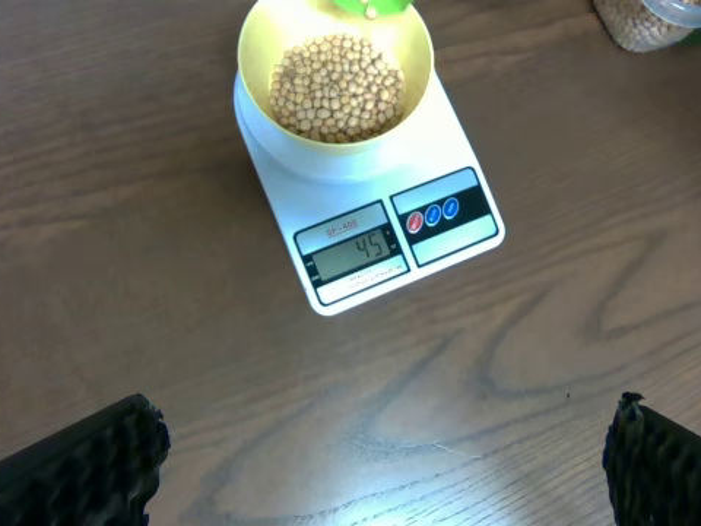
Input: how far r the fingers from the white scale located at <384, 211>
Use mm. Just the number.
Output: 251
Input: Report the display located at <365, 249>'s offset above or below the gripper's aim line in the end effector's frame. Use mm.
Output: down by 65
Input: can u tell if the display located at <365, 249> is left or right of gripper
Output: left
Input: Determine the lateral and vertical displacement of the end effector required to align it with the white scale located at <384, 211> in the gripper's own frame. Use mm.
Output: left by 4, down by 42
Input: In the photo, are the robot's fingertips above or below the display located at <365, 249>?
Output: below
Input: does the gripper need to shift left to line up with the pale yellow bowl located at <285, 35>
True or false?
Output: true
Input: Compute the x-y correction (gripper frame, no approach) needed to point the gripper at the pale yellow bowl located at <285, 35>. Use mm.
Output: left by 71, up by 70
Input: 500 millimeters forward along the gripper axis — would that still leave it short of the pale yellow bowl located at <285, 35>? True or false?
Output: false
